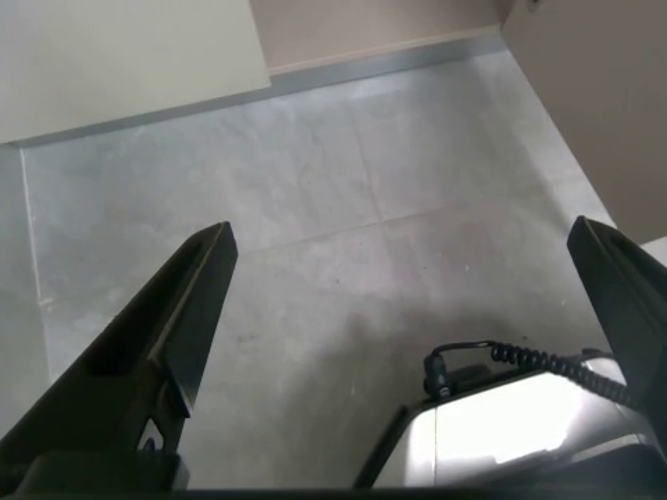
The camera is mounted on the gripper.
By how much does the camera's distance to the spot at 350,115 exceed its distance to the spot at 481,452? Roughly is fine.
=> about 33 cm
is the grey tiled floor at 343,209 further away than 40 cm from cam
=> yes
Next: the spot at 406,463 or the spot at 289,456, which is closer to the camera?
=> the spot at 406,463
Can you tell me which is farther away, the spot at 303,167 or the spot at 460,24?
=> the spot at 303,167
Depth estimate for the spot at 327,328, please. Roughly is fine.
=> about 72 cm
how far away is the grey tiled floor at 343,209 from the spot at 289,456
Roughly is fine.
=> about 39 cm
